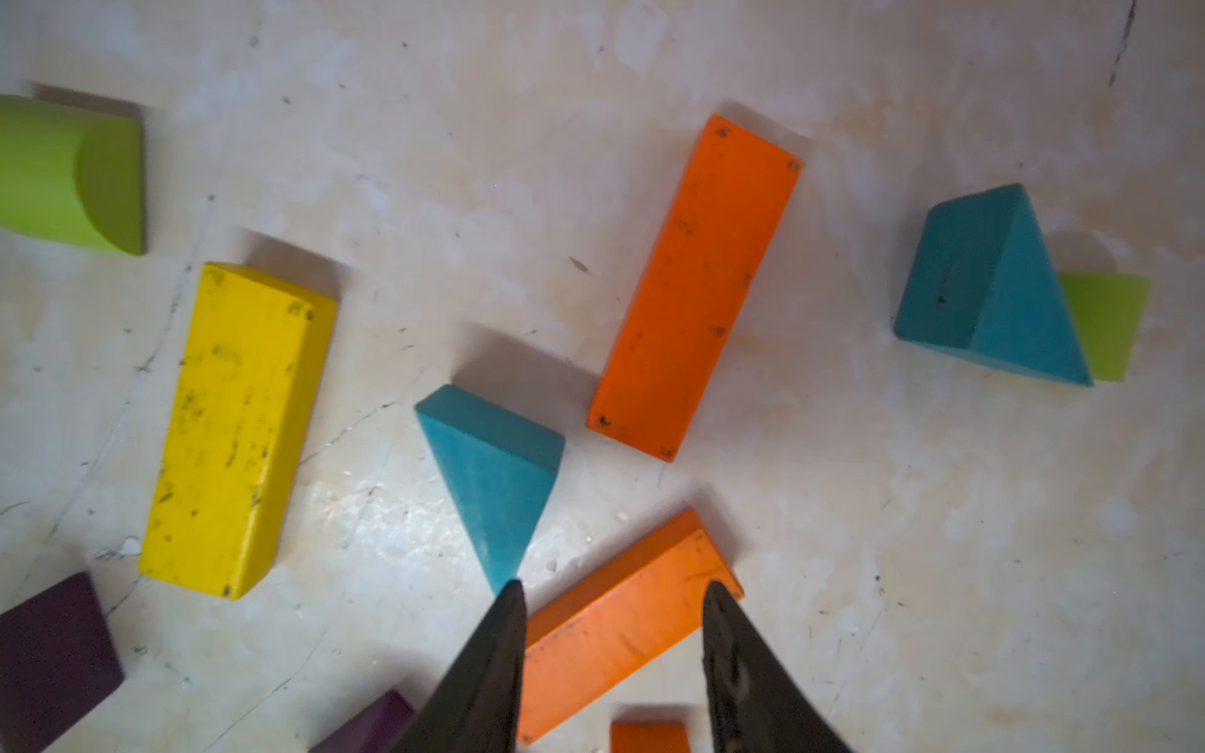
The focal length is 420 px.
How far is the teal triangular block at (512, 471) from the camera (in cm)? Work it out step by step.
Real size ≈ 3.4 cm
Endpoints: (452, 498), (562, 450)
Apparent size = sqrt((562 - 452)^2 + (498 - 450)^2) = 120 px
Depth = focal length * real size / apparent size = 420 * 3.4 / 120 = 11.9 cm
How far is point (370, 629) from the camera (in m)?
0.15
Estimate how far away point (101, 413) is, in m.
0.13
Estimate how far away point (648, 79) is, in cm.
12.9
